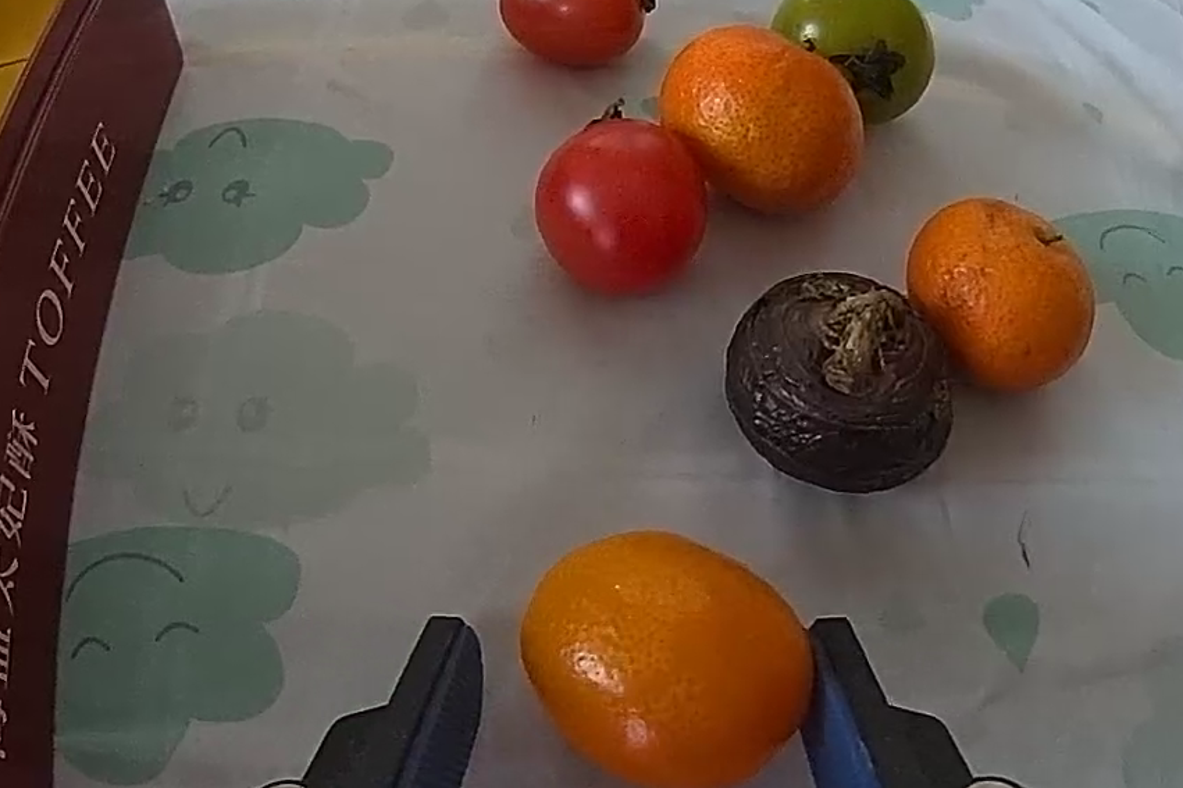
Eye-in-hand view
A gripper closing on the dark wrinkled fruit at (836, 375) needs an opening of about 1.5 in.
